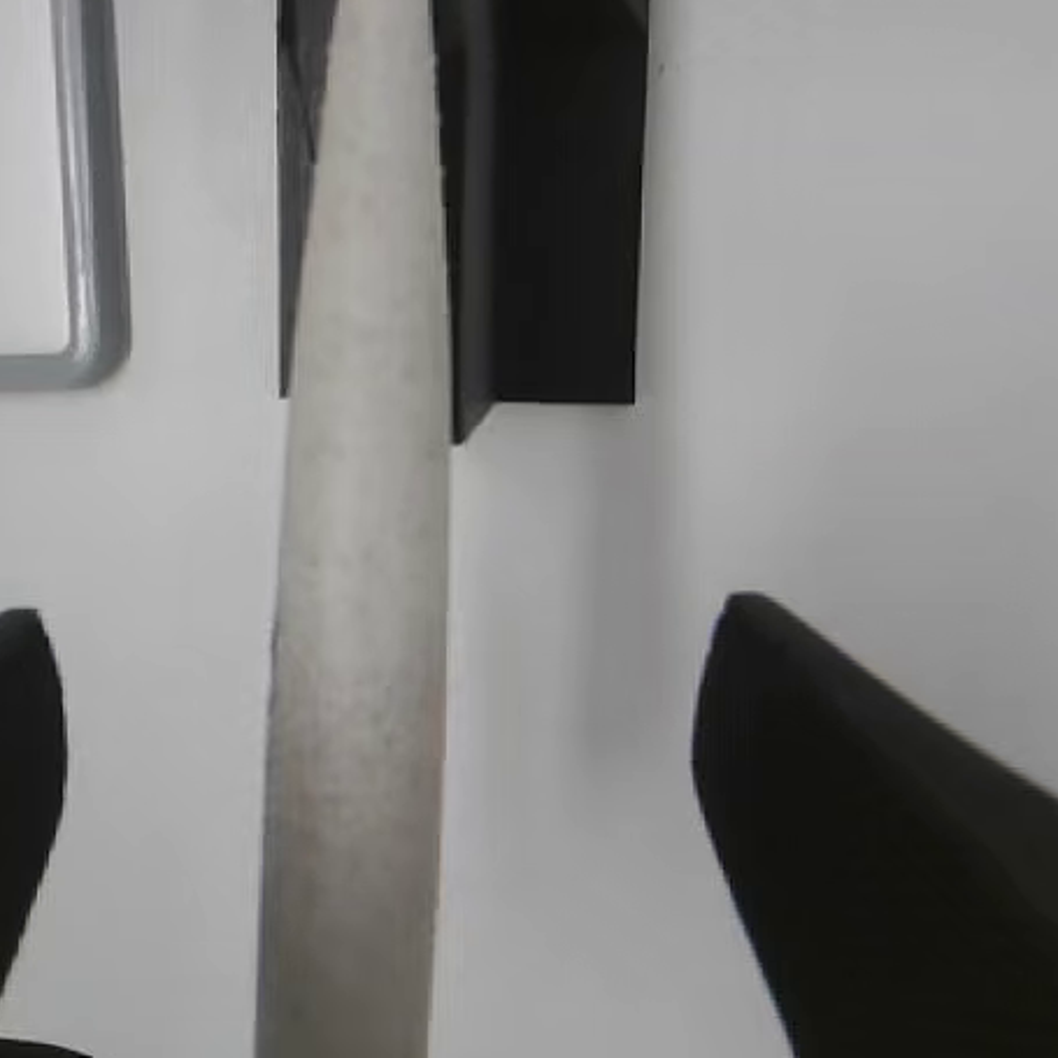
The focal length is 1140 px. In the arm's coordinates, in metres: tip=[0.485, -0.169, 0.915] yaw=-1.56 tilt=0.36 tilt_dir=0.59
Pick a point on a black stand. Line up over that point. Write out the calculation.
Black stand: at (545, 173)
Going straight down, the gripper lands at: (384, 697)
Gap right in the image ≈ 0.011 m
Gap up in the image ≈ 0.069 m
Image right, in the arm's axes = (cos(yaw), sin(yaw)) = (cos(-1.56), sin(-1.56)) = (0.011, -1.000)
Image up, in the arm's axes = (-sin(yaw), cos(yaw)) = (1.000, 0.011)
Move = gap right · image right + gap up · image up = 0.011 · (0.011, -1.000) + 0.069 · (1.000, 0.011) = (0.069, -0.010) m
New position = tip + move = (0.485, -0.169) + (0.069, -0.010) = (0.554, -0.179) m
Length of the move = √(0.069² + (-0.010)²) = 0.070 m
Already lined up (within 0.02 m)? 0.070 ≥ 0.02, so no
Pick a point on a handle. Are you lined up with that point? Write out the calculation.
Handle: at (354, 524)
Going straight down, the gripper lands at: (384, 697)
Gap right in the image ≈ -0.001 m
Gap up in the image ≈ 0.021 m
Image right, in the arm's axes = (cos(yaw), sin(yaw)) = (cos(-1.56), sin(-1.56)) = (0.011, -1.000)
Image up, in the arm's axes = (-sin(yaw), cos(yaw)) = (1.000, 0.011)
Move = gap right · image right + gap up · image up = -0.001 · (0.011, -1.000) + 0.021 · (1.000, 0.011) = (0.021, 0.001) m
New position = tip + move = (0.485, -0.169) + (0.021, 0.001) = (0.506, -0.168) m
Length of the move = √(0.021² + 0.001²) = 0.021 m
Lined up (within 0.02 m)? 0.021 ≥ 0.02, so no
